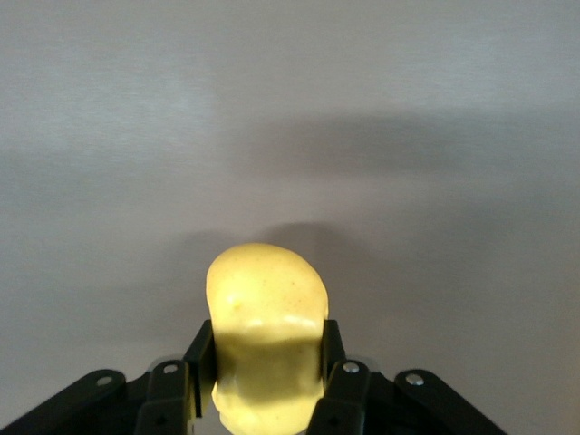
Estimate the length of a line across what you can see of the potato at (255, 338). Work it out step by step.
Real size: about 4.2 cm
Edges: (215, 338), (320, 338)
Size in the image = 320 - 215 = 105 px
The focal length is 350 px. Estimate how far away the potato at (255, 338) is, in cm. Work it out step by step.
Depth = focal length * real size / size in the image = 350 * 4.2 / 105 = 14.0 cm
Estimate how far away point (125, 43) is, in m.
0.171
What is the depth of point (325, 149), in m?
0.182
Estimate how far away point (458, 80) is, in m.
0.178
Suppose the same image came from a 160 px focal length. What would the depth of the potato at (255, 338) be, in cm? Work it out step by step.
Depth = focal length * real size / size in the image = 160 * 4.2 / 105 = 6.4 cm
